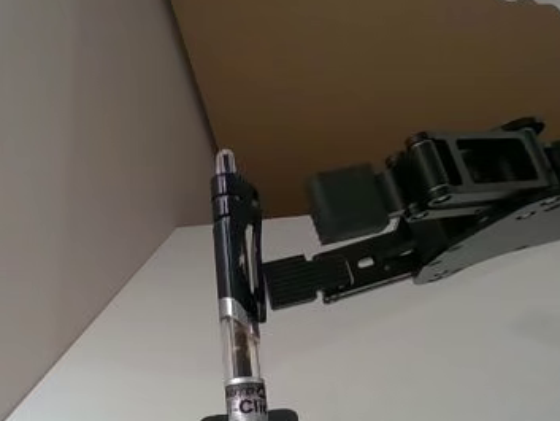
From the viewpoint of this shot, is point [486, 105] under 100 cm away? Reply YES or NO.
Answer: YES.
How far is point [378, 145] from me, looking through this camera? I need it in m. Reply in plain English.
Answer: Along the camera's viewing axis, point [378, 145] is 0.741 m out.
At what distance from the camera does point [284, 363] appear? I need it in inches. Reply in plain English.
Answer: From where the picture was taken, point [284, 363] is about 19.0 in away.
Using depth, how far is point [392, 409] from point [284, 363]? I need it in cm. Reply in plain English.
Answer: Measured point to point, point [392, 409] and point [284, 363] are 10.2 cm apart.
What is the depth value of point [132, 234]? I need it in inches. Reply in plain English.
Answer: In camera coordinates, point [132, 234] has a depth of 29.7 in.
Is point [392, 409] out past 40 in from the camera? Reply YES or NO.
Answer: NO.
